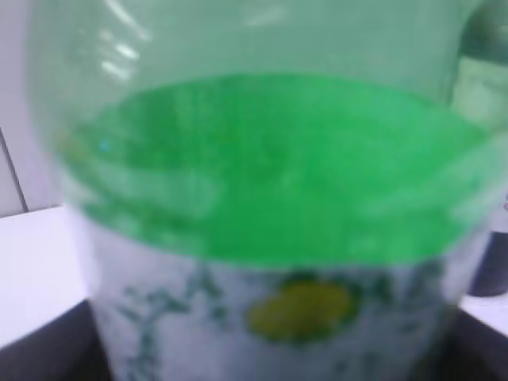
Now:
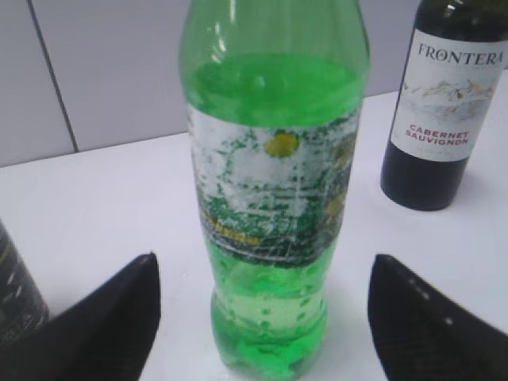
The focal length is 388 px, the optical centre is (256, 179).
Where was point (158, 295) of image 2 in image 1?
on the gripper
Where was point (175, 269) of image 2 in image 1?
out of view
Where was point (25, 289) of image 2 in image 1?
out of view
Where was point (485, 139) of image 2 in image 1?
out of view
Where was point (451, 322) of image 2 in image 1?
on the gripper
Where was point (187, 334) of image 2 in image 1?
out of view
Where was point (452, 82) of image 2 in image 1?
out of view
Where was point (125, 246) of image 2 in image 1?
hidden
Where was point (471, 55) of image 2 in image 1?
out of view
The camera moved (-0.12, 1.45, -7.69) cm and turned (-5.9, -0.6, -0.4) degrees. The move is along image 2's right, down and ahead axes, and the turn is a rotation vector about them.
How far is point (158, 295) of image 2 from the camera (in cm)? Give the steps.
In image 1: it moves with the camera, so can't triangulate
Depth by eye ≈ 11.7 cm
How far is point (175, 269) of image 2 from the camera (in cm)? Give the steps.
In image 1: out of view, so can't triangulate
Depth by eye ≈ 27.4 cm
